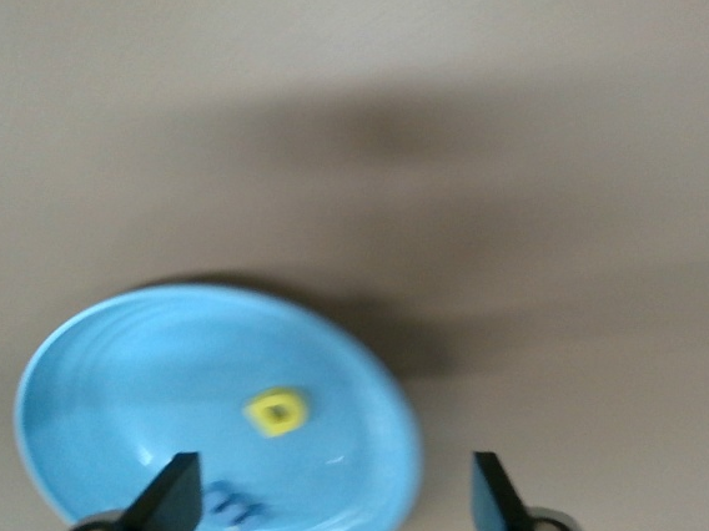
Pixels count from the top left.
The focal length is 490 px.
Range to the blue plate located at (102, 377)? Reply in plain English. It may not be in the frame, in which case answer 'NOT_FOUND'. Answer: Along the camera's viewing axis, the blue plate located at (102, 377) is 9.4 inches out.
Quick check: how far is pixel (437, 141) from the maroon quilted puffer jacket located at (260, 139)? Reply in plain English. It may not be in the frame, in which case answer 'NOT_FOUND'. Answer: NOT_FOUND
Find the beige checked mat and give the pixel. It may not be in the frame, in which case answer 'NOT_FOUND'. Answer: NOT_FOUND
